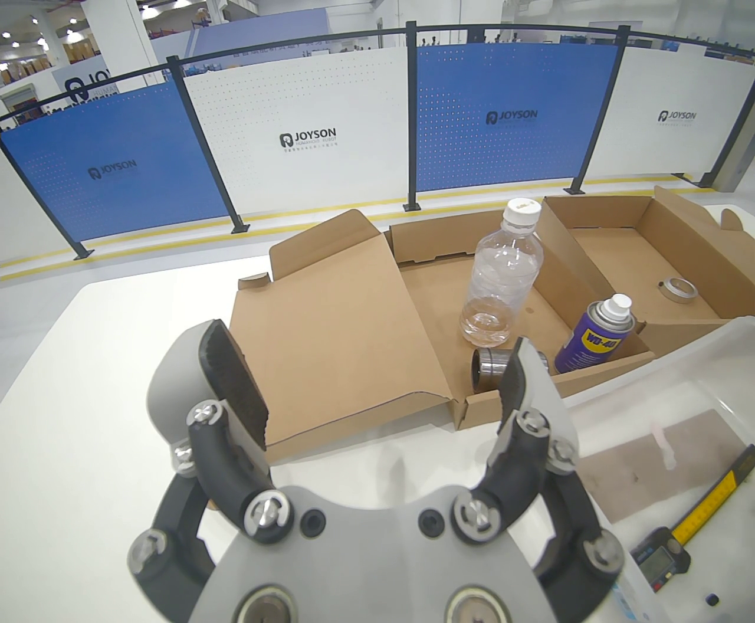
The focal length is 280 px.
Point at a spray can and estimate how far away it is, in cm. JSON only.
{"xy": [606, 321], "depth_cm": 26.3}
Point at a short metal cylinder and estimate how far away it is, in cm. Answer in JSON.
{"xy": [488, 362], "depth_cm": 29.7}
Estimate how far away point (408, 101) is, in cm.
182.6
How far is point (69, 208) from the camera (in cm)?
206.0
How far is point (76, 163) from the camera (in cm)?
184.1
